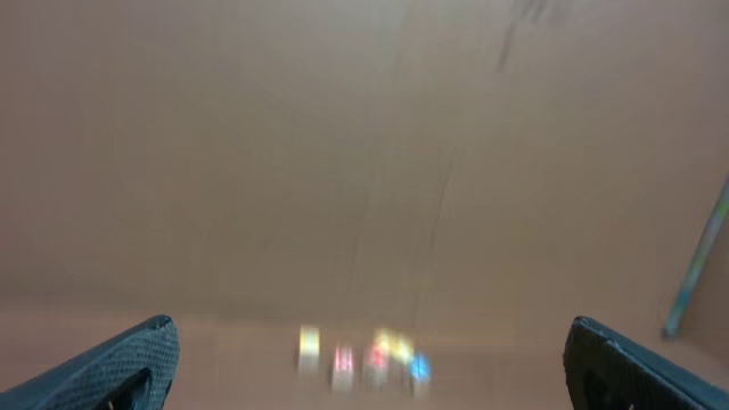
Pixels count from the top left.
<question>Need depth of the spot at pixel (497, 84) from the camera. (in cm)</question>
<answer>66.1 centimetres</answer>
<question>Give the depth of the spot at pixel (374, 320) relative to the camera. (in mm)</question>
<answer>728 millimetres</answer>
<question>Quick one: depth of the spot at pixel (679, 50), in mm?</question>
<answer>719 millimetres</answer>
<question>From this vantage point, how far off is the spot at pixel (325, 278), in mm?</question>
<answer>691 millimetres</answer>
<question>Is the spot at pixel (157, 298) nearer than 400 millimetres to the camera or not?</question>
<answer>nope</answer>
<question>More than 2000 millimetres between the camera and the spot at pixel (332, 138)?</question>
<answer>nope</answer>
